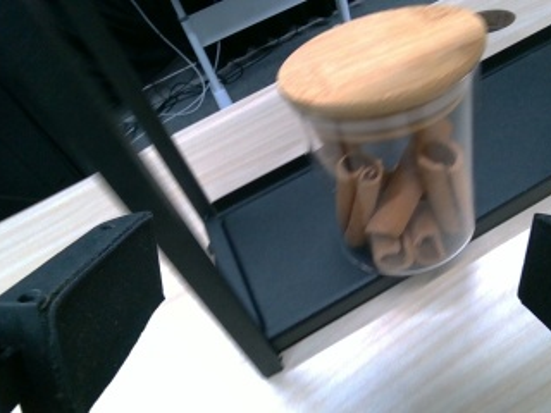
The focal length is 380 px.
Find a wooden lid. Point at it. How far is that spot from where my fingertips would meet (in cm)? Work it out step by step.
Where the fingertips would meet: at (336, 231), depth ≈ 11.4 cm
Wooden lid: at (381, 64), depth ≈ 11.6 cm
Ahead = object depth − fingertip depth = 11.6 − 11.4 = 0.2 cm
Right of the fingertips ≈ 1.4 cm
Down from the fingertips ≈ -5.2 cm
Total distance = √(ahead² + right² + down²) = √(0.2² + 1.4² + (-5.2)²) = 5.4 cm
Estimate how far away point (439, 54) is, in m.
0.112
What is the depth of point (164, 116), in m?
1.922
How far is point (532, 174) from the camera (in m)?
0.185
